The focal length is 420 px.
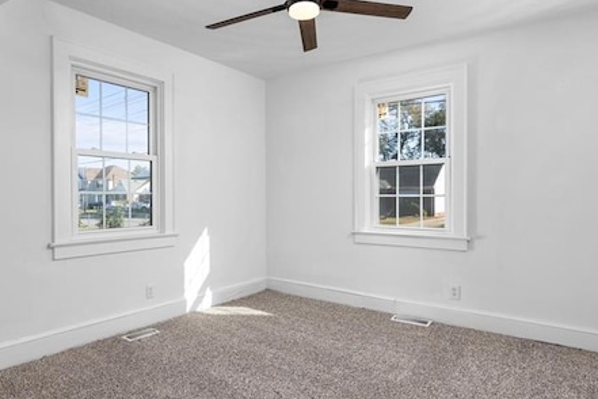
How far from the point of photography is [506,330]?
3508mm

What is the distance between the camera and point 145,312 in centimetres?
359

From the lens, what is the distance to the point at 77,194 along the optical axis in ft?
10.5

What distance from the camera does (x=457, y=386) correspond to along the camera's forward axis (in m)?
2.57

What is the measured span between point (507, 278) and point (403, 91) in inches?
74.4

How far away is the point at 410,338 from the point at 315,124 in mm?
2371

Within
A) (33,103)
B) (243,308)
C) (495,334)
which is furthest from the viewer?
(243,308)

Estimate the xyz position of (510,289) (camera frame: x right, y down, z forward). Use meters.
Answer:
(1.72, 0.74, 3.51)

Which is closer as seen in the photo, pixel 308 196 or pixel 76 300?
pixel 76 300

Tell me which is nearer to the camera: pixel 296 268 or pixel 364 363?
pixel 364 363

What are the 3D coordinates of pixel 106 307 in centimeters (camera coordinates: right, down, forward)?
(-157, 88, 333)

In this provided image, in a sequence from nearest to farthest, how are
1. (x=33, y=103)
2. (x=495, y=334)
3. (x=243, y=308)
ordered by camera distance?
(x=33, y=103), (x=495, y=334), (x=243, y=308)

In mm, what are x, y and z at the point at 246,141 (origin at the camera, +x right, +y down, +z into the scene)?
(-607, -649, 4730)

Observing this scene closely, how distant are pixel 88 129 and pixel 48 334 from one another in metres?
1.59

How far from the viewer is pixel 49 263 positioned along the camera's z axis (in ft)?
9.68

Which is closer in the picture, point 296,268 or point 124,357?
point 124,357

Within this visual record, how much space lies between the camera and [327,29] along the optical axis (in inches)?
139

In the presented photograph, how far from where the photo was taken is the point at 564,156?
3283 mm

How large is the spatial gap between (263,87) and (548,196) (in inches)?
123

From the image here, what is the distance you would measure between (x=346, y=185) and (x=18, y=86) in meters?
2.96

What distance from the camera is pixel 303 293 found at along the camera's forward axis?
467 cm

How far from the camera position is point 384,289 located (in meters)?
4.16

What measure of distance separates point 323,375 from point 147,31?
120 inches
